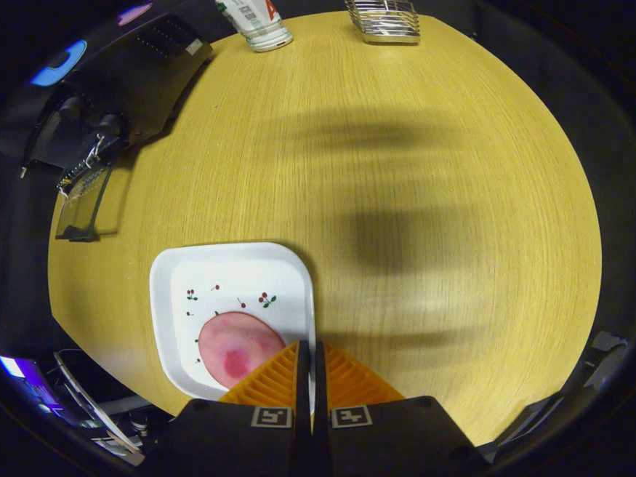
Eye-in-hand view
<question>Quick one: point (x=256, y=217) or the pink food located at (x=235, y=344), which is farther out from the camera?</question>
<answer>Point (x=256, y=217).</answer>
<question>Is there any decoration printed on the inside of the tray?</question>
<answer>Yes, small cherries.</answer>
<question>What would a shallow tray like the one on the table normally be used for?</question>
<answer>Holding or serving food.</answer>
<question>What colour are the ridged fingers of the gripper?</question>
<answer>The gripper's ridged fingers are orange.</answer>
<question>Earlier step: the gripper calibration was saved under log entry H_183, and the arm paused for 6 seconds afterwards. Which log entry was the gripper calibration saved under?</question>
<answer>The gripper calibration was saved under log entry H_183.</answer>
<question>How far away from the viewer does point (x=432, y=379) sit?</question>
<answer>12.7 cm.</answer>
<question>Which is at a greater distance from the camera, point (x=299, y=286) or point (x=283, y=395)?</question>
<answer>Point (x=299, y=286).</answer>
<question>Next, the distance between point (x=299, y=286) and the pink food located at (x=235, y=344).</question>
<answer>7.2 cm.</answer>
